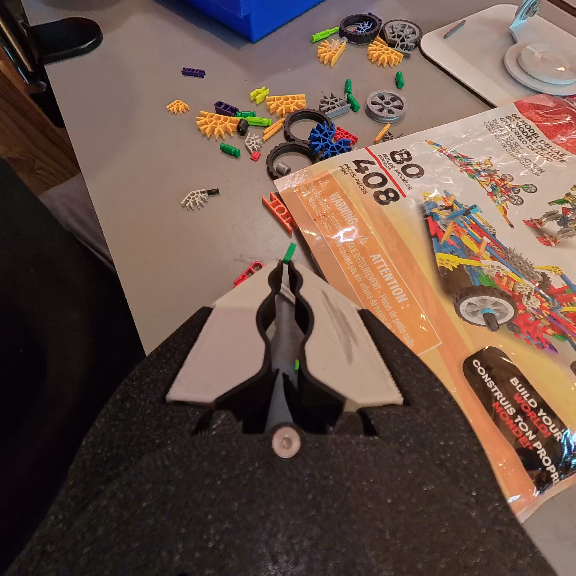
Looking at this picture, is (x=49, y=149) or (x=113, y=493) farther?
(x=49, y=149)

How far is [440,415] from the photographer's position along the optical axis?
0.060 metres

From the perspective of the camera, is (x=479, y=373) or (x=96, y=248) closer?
(x=479, y=373)

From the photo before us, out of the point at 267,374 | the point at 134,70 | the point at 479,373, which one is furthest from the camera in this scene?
the point at 134,70

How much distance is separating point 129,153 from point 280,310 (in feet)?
0.627

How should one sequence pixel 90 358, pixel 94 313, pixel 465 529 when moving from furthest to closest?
pixel 94 313, pixel 90 358, pixel 465 529

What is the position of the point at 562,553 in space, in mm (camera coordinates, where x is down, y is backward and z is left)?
(134, -122, -138)

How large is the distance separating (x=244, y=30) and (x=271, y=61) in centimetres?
4.4

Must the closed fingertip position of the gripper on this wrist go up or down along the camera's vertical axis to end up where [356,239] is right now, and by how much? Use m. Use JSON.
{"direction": "up", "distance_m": 0.019}

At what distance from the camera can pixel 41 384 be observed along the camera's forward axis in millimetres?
145

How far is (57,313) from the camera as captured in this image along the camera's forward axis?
6.75 inches

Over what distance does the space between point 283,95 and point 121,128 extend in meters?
0.151

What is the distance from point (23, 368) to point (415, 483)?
0.200m

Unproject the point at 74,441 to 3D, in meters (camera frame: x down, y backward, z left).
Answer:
(0.096, -0.151, 0.134)

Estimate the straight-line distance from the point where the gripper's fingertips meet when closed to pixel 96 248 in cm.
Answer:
25.6

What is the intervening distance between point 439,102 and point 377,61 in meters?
0.083

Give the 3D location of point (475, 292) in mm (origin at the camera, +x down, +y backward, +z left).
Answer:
(3, -160, -124)

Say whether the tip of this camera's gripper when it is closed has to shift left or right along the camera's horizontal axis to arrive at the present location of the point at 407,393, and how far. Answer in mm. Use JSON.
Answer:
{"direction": "right", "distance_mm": 32}

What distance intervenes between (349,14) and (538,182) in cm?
29.0

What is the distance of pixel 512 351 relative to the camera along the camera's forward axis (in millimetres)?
146

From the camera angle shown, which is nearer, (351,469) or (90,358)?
(351,469)

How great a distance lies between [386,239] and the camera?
166 mm

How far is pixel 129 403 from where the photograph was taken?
6.2cm

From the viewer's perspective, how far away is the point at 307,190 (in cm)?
18.6

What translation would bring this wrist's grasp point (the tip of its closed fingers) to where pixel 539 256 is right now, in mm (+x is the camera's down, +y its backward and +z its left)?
(-8, -21, -179)

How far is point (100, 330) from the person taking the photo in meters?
0.197

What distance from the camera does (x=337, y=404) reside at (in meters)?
0.067
